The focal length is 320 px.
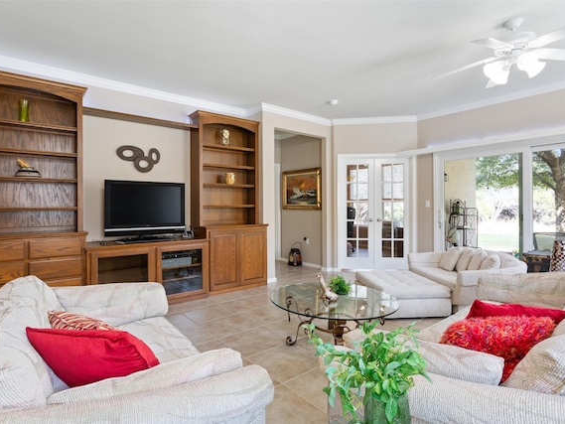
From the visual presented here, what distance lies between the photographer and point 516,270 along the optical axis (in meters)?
3.11

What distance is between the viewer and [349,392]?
0.77m

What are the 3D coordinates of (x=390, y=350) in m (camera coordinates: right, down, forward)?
(0.25, 0.33, 0.77)

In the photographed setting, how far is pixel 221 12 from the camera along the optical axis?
252 centimetres

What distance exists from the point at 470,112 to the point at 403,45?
8.09 ft

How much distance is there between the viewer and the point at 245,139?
16.7 ft

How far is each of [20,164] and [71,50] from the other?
1.26 meters

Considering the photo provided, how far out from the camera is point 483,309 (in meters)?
1.64

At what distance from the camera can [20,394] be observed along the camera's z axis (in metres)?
0.84

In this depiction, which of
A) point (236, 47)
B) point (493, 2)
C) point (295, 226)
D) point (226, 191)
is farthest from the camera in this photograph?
point (295, 226)

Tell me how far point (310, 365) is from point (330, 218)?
358 cm

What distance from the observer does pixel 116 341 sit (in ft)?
3.53

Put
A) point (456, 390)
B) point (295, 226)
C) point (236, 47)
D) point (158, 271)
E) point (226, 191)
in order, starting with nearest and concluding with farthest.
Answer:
point (456, 390) → point (236, 47) → point (158, 271) → point (226, 191) → point (295, 226)

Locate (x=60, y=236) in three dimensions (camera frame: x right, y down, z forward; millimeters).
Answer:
(-2218, 246, 3170)

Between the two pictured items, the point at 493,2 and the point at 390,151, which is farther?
the point at 390,151

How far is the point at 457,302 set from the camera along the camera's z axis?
320cm

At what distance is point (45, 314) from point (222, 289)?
9.52 feet

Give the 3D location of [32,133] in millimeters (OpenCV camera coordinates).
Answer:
(-2688, -843, 3407)

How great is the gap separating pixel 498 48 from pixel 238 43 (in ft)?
7.09

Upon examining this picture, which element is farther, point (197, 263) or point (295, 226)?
point (295, 226)

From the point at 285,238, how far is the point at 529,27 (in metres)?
4.96

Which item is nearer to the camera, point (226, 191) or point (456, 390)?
point (456, 390)

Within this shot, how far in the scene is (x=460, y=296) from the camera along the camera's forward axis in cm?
315
